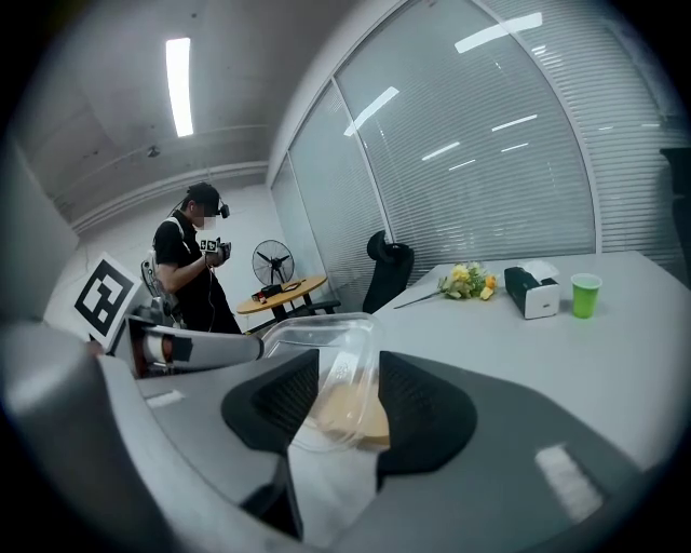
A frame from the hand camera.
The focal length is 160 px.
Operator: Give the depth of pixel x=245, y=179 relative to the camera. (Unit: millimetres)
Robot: roughly 2355 mm
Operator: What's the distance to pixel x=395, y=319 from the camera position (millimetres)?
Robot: roughly 463 mm
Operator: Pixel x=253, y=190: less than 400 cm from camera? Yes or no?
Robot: yes
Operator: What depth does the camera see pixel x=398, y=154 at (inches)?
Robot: roughly 31.0 in
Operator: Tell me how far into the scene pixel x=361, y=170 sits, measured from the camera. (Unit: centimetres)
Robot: roughly 102.8 cm
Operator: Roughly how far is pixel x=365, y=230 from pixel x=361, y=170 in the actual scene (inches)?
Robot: roughly 17.2 in
